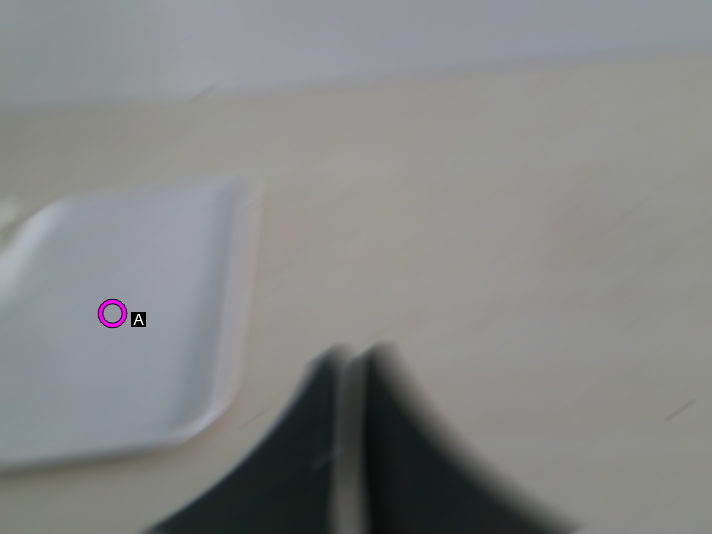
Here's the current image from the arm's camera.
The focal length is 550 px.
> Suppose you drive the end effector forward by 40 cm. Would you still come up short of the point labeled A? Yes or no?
No.
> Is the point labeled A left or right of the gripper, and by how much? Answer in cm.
Left 16.5 cm.
